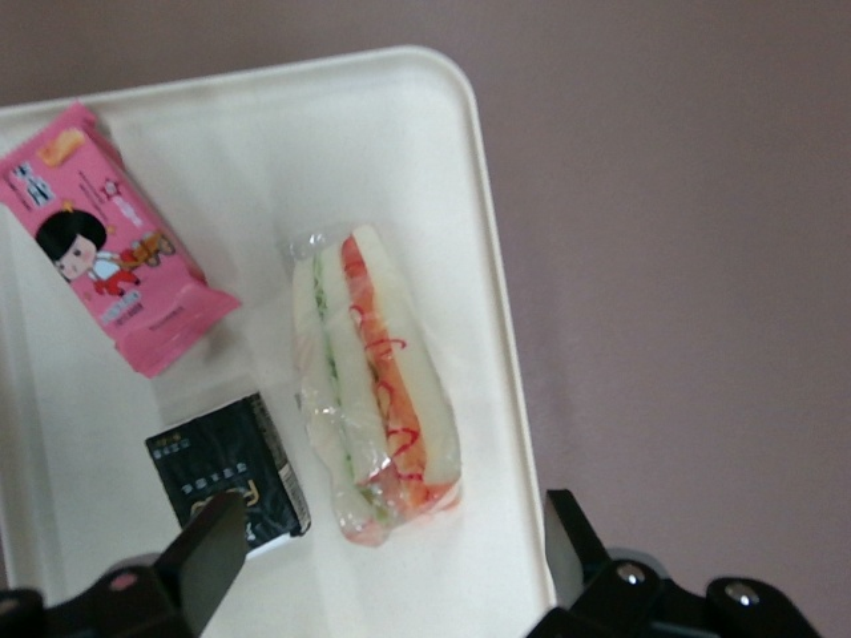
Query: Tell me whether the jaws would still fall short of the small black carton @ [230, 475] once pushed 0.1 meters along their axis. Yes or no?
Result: No
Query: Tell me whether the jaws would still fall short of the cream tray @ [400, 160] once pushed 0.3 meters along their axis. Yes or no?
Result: No
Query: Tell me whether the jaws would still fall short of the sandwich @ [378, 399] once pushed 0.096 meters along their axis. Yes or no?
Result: No
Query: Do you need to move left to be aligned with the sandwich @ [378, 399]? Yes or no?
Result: Yes
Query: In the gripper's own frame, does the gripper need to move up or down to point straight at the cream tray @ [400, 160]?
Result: In the gripper's frame, the vertical direction toward the cream tray @ [400, 160] is up.
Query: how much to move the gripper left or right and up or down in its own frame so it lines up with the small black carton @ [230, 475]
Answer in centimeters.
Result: It's 8.4 centimeters to the left and 2.9 centimeters down in the gripper's frame.
